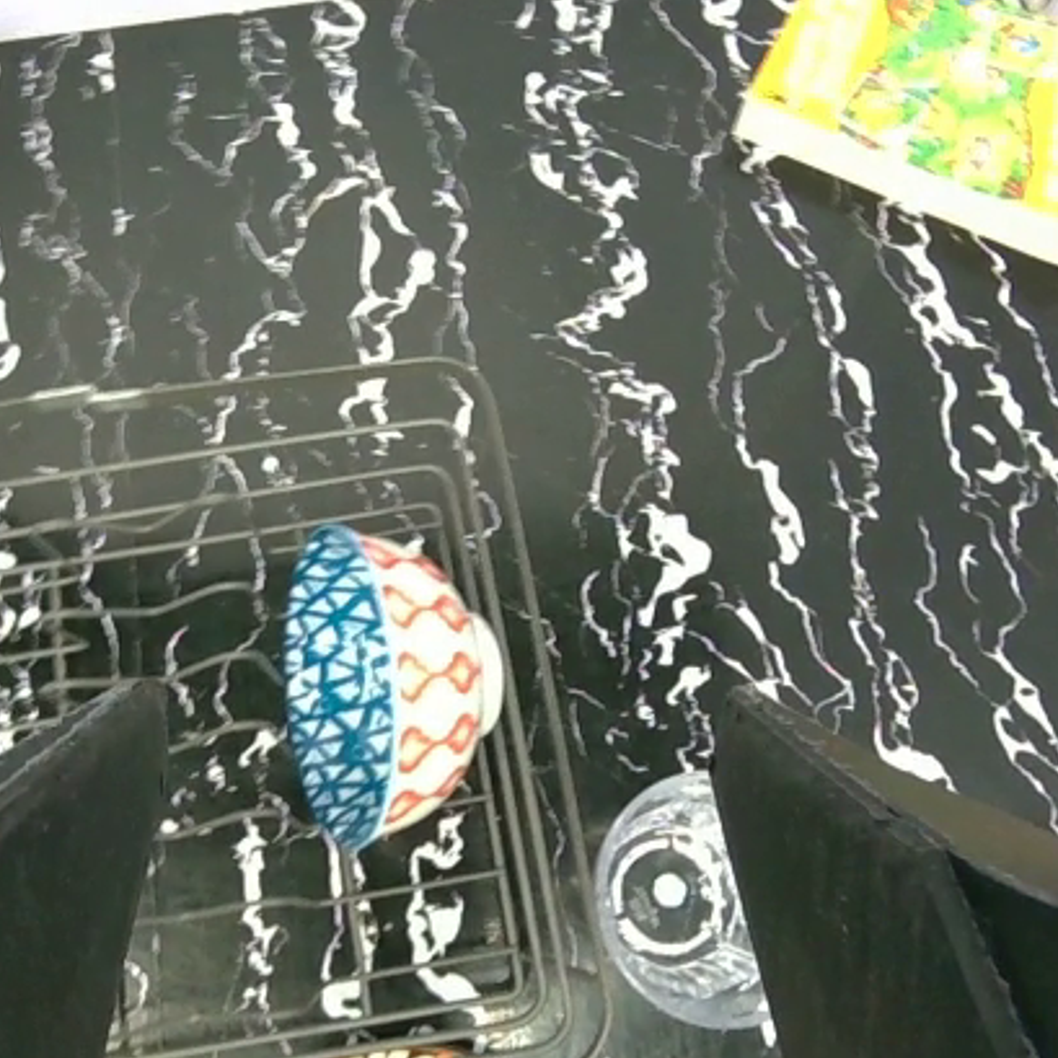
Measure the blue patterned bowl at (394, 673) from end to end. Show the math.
Physical size ≈ 9.5 cm
Edges: (394, 544), (394, 829)
Size in pixels = 829 - 544 = 285 px
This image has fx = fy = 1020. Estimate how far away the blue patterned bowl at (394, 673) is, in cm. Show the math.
Depth = focal length * physical size / size in pixels = 1020 * 9.5 / 285 = 34.0 cm
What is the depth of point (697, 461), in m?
0.487
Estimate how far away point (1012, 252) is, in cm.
52.2
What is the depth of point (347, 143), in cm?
54.3
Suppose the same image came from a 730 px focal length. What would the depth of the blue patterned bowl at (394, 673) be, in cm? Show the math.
Depth = focal length * physical size / size in pixels = 730 * 9.5 / 285 = 24.3 cm
